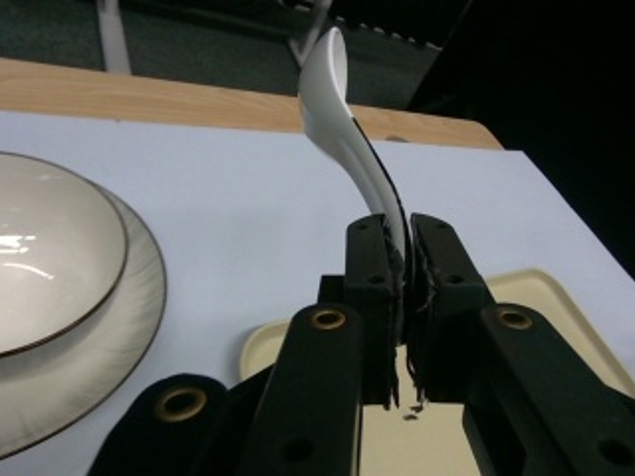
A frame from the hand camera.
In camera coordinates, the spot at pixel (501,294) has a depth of 16.6 inches.
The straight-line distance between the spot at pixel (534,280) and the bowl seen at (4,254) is 18.3 inches.
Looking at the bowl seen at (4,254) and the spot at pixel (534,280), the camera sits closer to the bowl seen at (4,254).
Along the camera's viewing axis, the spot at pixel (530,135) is 44.3 inches out.
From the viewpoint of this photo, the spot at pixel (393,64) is 84.6 inches away.
